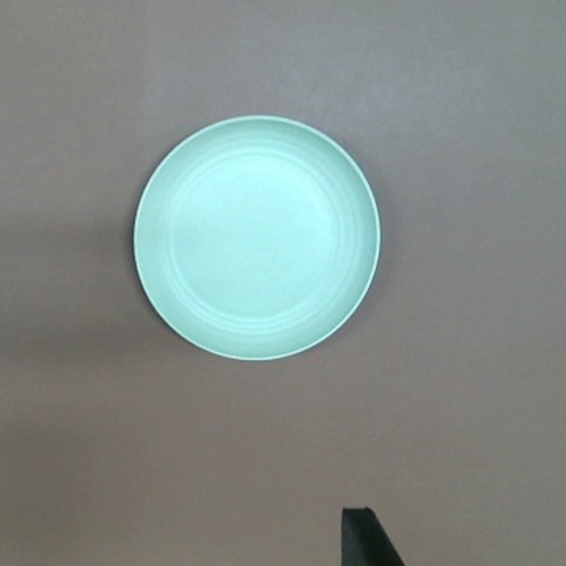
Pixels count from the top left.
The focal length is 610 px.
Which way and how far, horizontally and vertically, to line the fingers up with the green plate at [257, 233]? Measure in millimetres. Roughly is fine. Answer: 64 millimeters to the right and 74 millimeters up to line up with the green plate at [257, 233].
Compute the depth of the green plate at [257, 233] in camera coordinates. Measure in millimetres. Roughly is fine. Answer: It's about 567 millimeters away.
